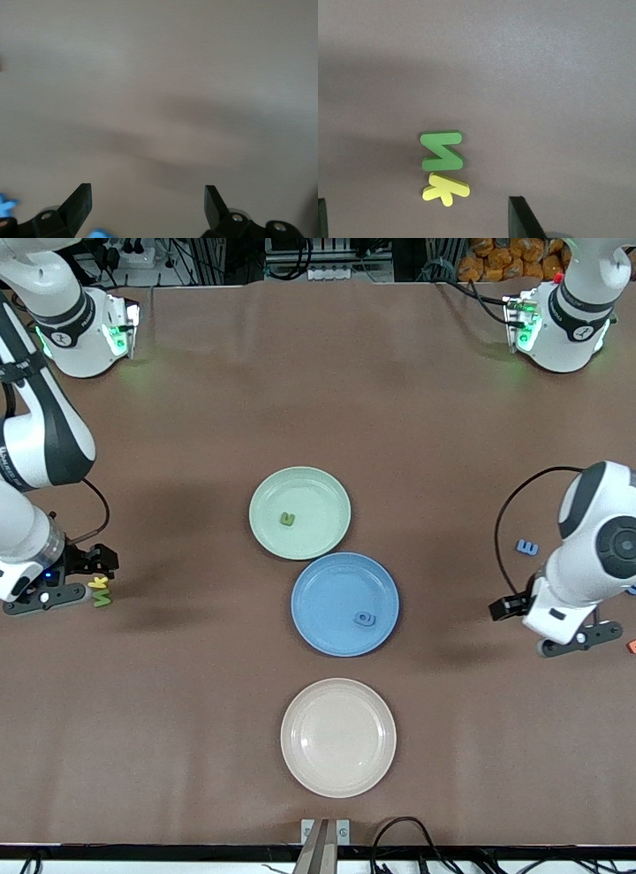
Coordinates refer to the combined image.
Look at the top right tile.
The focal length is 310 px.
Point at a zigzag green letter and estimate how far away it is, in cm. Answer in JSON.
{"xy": [441, 149], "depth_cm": 23.9}
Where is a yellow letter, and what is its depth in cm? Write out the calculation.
Location: (446, 189)
Endpoints: (428, 186), (463, 197)
Apparent size = sqrt((463 - 428)^2 + (197 - 186)^2) = 37 px
Real size: about 3.1 cm
Depth = focal length * real size / apparent size = 310 * 3.1 / 37 = 26.0 cm
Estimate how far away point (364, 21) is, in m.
0.23
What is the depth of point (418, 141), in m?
0.25
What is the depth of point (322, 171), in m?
0.25
